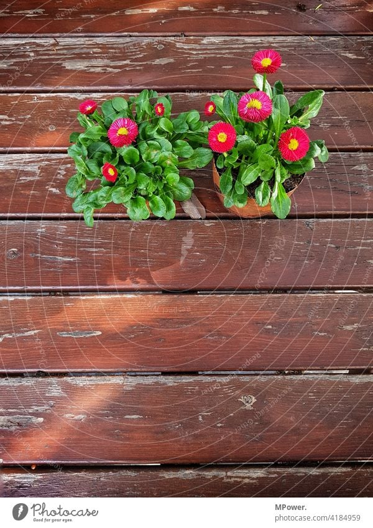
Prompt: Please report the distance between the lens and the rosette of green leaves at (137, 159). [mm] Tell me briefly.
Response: Looks like 793 mm.

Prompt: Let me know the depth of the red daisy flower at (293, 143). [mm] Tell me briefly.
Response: Estimated at 732 mm.

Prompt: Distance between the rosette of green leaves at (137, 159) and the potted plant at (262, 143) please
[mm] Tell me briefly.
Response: roughly 160 mm

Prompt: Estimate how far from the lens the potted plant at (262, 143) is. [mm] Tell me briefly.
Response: That's 794 mm.

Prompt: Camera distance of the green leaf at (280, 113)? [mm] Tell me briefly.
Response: Looks like 761 mm.

